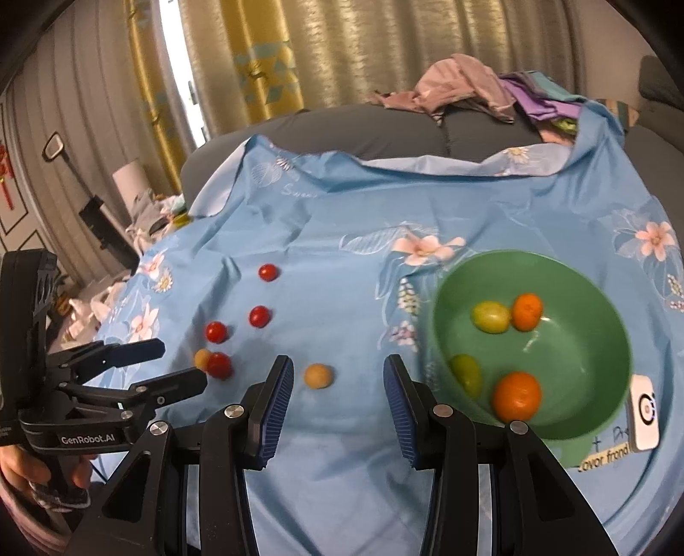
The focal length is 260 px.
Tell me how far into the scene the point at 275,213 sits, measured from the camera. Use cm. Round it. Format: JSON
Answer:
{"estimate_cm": 55}
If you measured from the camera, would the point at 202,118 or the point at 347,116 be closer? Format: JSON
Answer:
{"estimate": "point at 347,116"}
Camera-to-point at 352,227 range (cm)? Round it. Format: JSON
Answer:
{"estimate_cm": 45}
